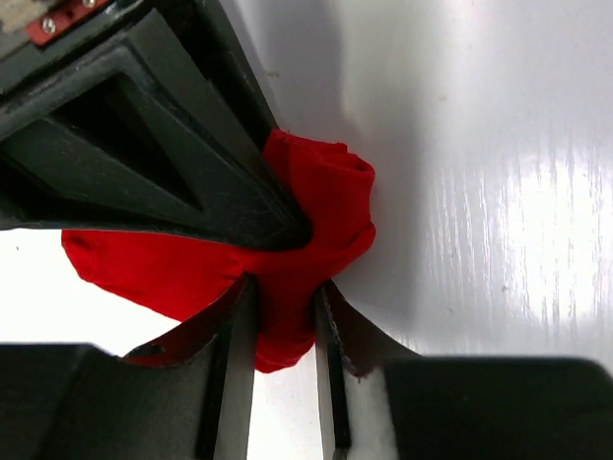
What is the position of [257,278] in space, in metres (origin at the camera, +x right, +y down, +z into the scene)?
(-0.016, 0.016, 0.131)

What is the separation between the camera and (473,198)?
12.7 cm

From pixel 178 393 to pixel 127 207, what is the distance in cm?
6.6

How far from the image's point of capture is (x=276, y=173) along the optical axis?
0.11 metres

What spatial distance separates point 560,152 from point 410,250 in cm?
5.5

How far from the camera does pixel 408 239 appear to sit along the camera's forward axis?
13.7 centimetres

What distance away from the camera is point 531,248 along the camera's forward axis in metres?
0.12

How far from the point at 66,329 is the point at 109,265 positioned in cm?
7.3

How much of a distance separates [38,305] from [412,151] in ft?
0.71

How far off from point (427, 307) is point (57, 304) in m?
0.19

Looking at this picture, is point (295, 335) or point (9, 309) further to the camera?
point (9, 309)

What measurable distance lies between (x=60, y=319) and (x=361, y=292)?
0.565 ft

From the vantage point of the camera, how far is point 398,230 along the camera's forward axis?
0.14 m

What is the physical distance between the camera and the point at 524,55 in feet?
0.37

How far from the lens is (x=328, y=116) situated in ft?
0.45

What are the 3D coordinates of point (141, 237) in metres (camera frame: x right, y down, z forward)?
(-0.070, 0.003, 0.163)

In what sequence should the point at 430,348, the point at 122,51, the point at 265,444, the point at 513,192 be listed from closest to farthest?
the point at 122,51 → the point at 513,192 → the point at 430,348 → the point at 265,444

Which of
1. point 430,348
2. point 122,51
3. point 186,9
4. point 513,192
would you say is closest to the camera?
point 122,51

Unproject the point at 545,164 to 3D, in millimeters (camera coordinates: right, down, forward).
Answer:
(74, -20, 118)

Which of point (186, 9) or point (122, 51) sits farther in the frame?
point (186, 9)

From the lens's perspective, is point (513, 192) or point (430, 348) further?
point (430, 348)

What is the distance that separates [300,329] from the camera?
0.14 meters

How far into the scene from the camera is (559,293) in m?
0.12
